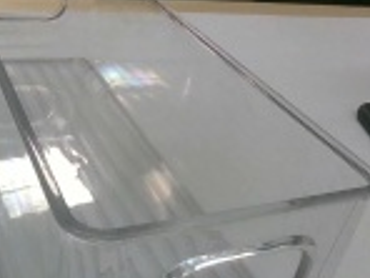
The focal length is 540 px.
The spot at column 246, row 161 and the spot at column 323, row 139: which is further from the camera?
spot at column 246, row 161
Which is farther out, the spot at column 56, row 21 or the spot at column 206, row 169?
spot at column 56, row 21
Now determine: the spot at column 61, row 81 or the spot at column 228, row 38, which is farther from the camera?
spot at column 228, row 38
Work out how far the spot at column 86, row 113 is from the camera's viewpoint. In millimeters, please.
315
How far do you reckon the spot at column 246, row 161 is from the spot at column 206, row 169 (millimeters)?
34
Between the spot at column 61, row 81 and the spot at column 228, row 38, what's the distance (millimeters)?
195
Tell me how far it is between the spot at column 56, row 21 and the spot at column 323, row 139. In millimeters, please.
235
